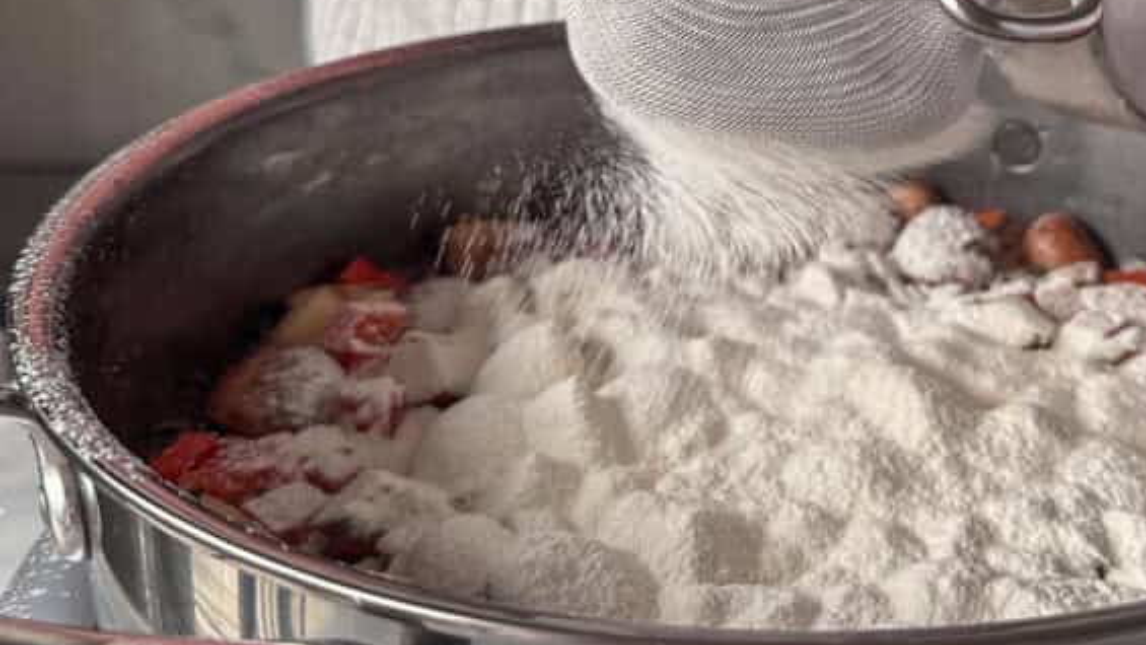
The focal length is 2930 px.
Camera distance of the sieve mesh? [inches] ~25.6 inches
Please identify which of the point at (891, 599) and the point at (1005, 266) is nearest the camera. the point at (891, 599)
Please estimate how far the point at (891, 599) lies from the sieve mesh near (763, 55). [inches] ~5.4 inches
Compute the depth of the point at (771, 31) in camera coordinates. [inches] ~25.3 inches
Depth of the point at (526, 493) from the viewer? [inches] ~23.9 inches
